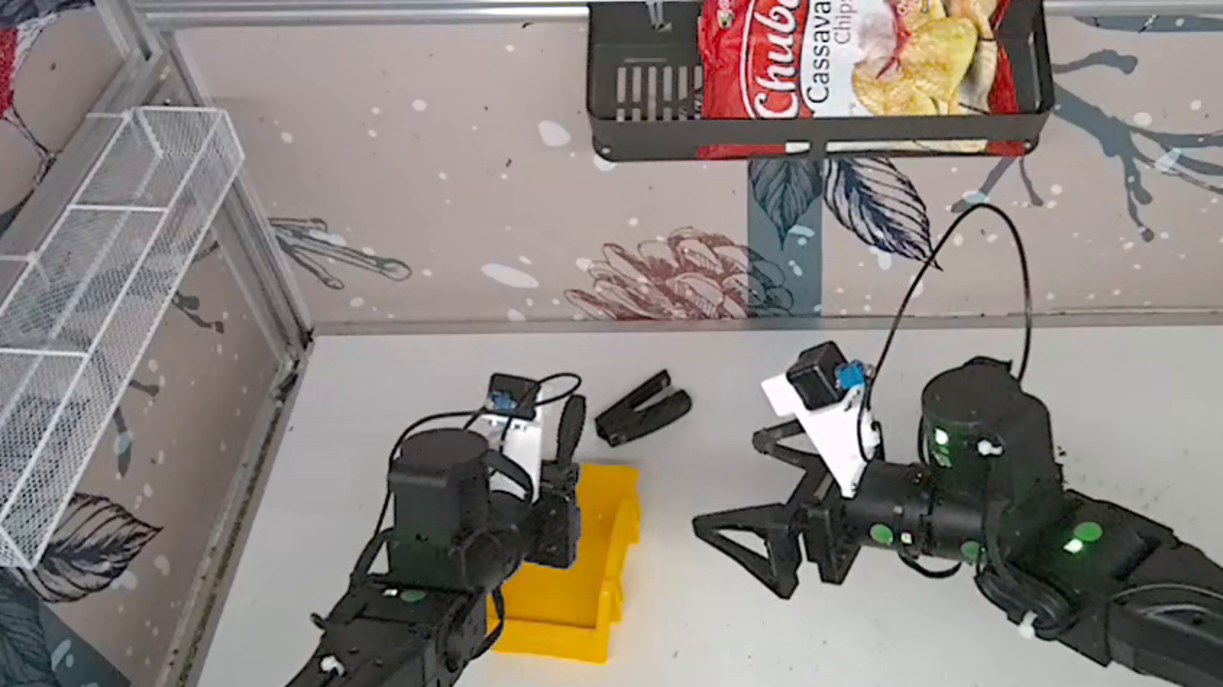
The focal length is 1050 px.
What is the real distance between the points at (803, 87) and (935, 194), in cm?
30.9
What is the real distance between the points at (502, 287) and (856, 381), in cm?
70.6
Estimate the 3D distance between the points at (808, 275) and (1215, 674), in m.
0.77
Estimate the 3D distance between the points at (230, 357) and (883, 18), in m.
0.78
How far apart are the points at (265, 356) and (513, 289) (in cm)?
30.7
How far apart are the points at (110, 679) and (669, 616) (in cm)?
50.0
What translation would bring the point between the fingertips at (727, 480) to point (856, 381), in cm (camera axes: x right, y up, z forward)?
7.9, 6.7, -10.6
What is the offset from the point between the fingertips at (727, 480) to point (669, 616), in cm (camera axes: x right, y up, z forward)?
-5.7, -14.2, 24.1
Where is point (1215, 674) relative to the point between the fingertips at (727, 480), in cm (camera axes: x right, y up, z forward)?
24.9, -8.4, -20.7
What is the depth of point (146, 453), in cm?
100.0
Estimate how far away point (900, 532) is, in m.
0.65
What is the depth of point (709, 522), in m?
0.69
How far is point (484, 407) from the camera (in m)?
0.75
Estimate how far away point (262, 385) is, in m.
1.23
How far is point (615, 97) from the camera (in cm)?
95.5
